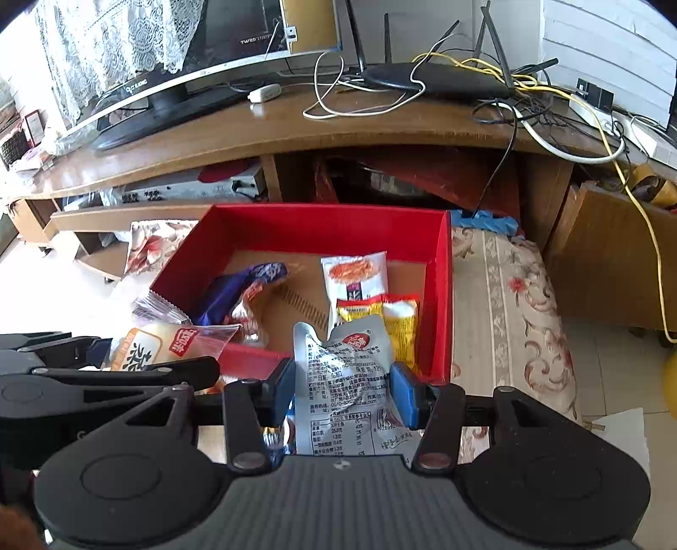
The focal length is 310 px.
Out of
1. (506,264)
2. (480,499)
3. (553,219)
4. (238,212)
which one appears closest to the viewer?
(480,499)

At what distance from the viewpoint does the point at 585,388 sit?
458 mm

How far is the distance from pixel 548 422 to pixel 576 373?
59.8 centimetres

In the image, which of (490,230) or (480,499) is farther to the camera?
(490,230)

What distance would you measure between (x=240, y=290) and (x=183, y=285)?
0.246 feet

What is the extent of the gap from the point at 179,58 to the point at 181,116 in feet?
0.41

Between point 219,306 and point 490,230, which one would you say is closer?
point 219,306

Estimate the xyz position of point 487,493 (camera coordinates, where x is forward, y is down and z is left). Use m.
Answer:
(0.044, 0.035, -0.026)

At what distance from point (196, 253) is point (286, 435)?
0.23 m

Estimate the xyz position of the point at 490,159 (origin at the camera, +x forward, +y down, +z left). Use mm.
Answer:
(469, -234, -258)

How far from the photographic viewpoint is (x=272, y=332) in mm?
312

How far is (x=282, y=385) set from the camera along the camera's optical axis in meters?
0.11

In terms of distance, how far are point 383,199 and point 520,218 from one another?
0.812ft

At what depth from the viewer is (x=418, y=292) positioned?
322 millimetres

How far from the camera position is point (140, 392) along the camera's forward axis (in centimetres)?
9.6

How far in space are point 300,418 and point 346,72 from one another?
1.958ft

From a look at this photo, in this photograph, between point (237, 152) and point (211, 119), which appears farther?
point (211, 119)

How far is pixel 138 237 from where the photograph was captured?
455 mm

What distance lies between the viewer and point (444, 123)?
1.037 feet

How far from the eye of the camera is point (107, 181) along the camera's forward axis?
1.258ft

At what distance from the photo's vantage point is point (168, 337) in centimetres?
15.3

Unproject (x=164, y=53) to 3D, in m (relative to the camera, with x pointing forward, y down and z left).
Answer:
(0.409, -0.476, 0.351)

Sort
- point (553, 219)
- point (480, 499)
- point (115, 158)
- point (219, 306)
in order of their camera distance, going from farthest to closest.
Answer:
point (115, 158) > point (553, 219) > point (219, 306) > point (480, 499)
